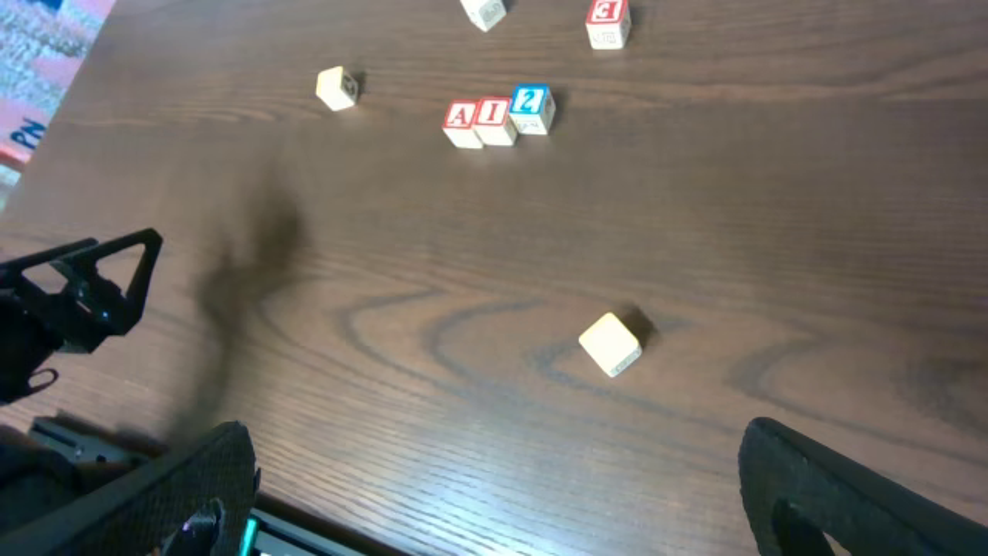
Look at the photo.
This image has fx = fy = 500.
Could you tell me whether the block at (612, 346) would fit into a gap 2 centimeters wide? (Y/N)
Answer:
N
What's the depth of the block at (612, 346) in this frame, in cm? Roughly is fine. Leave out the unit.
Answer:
34
